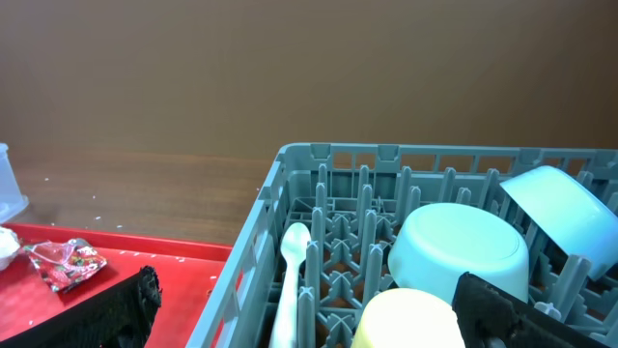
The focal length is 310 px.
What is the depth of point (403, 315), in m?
0.165
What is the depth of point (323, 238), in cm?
38.1
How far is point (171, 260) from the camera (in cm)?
37.8
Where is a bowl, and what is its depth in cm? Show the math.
Location: (561, 206)
Opposite edges: (547, 234), (589, 192)
Apparent span = sqrt((589 - 547)^2 + (234 - 192)^2) = 59 px
Physical span ≈ 5.0 cm
Depth = focal length * physical span / apparent span = 310 * 5.0 / 59 = 26.3 cm
